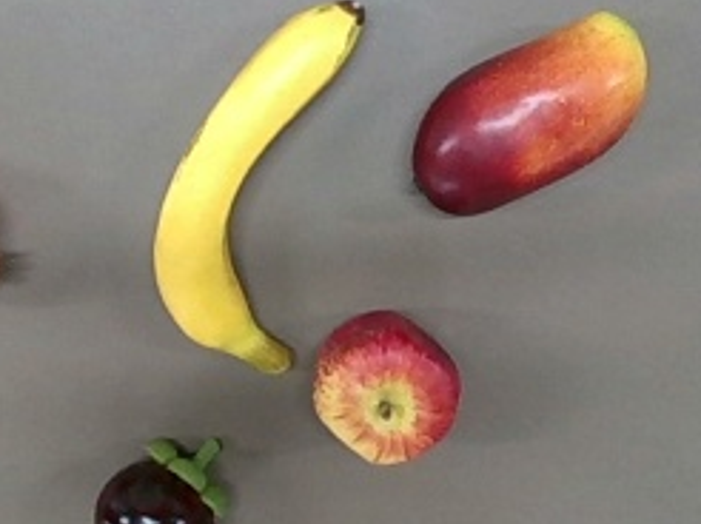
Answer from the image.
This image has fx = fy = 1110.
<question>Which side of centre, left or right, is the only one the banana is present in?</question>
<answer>left</answer>
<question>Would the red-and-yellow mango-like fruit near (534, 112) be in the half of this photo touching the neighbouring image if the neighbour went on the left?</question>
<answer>no</answer>
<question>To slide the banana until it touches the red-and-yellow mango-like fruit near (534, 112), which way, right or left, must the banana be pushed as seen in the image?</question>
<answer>right</answer>
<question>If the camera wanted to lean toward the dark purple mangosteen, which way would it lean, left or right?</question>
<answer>left</answer>
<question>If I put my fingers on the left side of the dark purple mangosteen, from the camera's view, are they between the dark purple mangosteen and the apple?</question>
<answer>no</answer>
